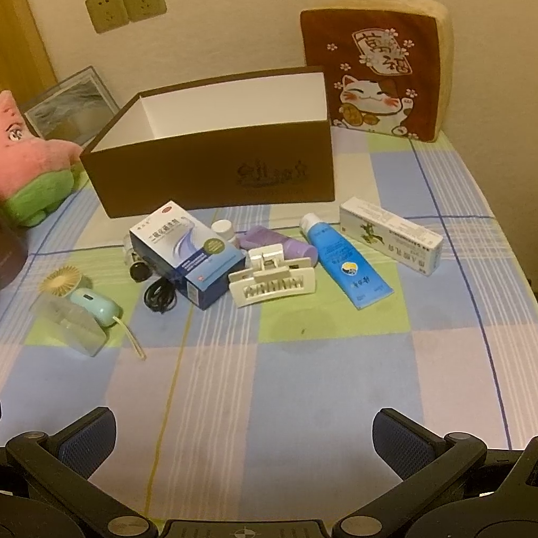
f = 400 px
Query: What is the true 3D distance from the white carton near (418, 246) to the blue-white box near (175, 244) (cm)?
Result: Roughly 25.6 centimetres.
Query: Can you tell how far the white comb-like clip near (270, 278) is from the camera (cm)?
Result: Somewhere near 39.2 centimetres.
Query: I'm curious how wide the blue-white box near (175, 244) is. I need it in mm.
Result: Roughly 72 millimetres.
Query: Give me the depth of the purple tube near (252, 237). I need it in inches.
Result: Looks like 18.8 inches.
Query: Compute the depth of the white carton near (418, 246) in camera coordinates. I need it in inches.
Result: The camera is 15.1 inches from the white carton near (418, 246).
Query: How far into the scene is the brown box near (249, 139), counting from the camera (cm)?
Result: The camera is 44.6 centimetres from the brown box near (249, 139).
